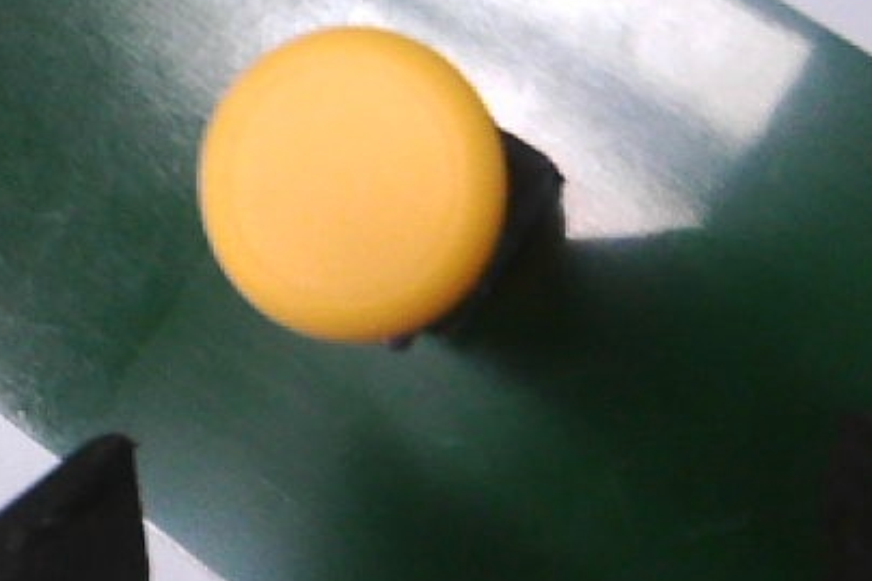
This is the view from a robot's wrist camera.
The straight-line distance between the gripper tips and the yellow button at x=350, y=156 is 1.6 inches.
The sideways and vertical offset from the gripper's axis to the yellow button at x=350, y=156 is 0.6 inches to the left and 1.5 inches up.
